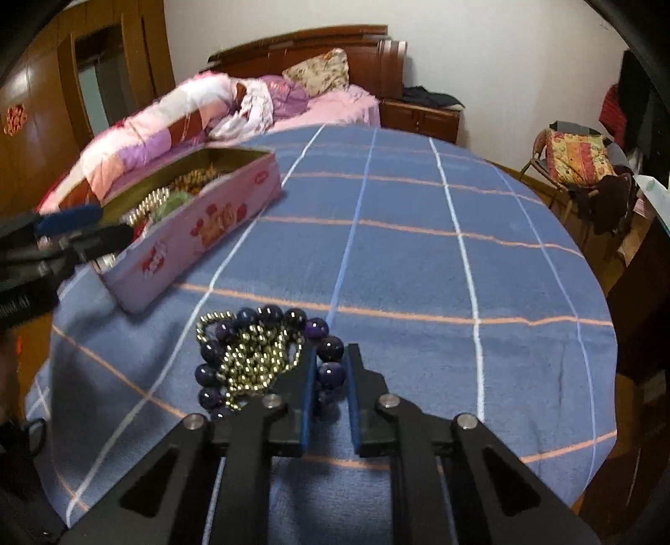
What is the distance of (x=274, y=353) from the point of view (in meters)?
0.128

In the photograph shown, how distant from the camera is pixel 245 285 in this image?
0.575ft

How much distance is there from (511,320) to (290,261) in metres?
0.162

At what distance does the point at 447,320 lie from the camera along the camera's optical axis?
5.70 inches

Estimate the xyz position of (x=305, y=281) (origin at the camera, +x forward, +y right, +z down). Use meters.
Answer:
(0.174, -0.015, -0.003)

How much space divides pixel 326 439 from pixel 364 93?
74.04 inches

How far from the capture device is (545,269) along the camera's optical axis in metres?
0.157

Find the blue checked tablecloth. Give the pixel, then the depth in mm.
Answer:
(419, 273), 172 mm

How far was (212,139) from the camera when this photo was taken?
0.902 m

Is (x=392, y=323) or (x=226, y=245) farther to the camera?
(x=226, y=245)

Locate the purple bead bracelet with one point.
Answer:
[268, 348]

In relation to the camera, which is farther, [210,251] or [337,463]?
[210,251]

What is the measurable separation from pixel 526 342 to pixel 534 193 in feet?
0.785

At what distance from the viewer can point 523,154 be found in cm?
135.9

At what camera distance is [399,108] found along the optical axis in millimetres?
1311

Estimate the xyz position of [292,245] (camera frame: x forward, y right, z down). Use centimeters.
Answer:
(20.0, -2.7, -3.2)

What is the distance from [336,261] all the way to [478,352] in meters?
0.114

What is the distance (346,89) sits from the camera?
4.259 ft

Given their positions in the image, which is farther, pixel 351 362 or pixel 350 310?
pixel 350 310
